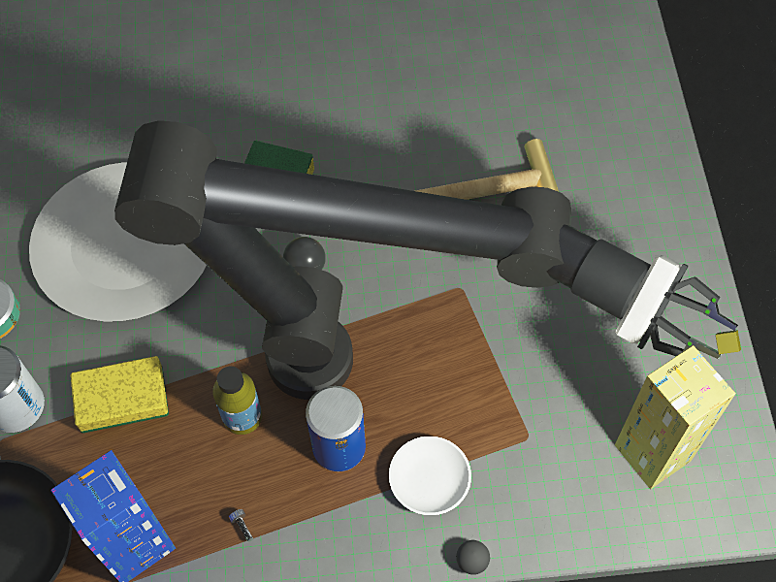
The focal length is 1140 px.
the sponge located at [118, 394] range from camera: 143 centimeters.
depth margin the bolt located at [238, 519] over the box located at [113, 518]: 19 centimeters.
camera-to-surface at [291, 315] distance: 131 centimeters.
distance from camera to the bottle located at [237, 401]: 136 centimeters.
